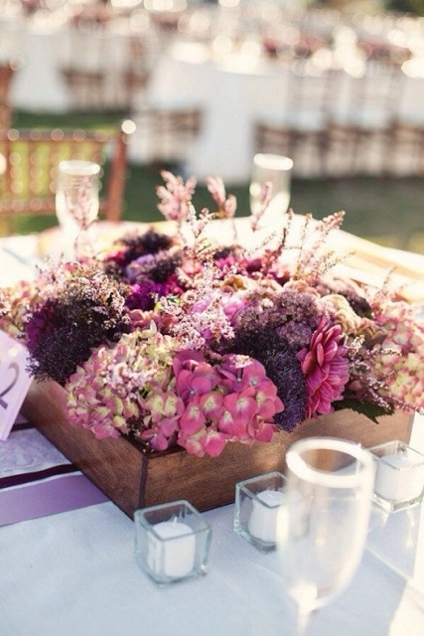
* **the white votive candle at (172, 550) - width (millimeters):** 40
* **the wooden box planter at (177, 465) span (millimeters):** 324
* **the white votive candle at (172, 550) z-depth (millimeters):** 1108
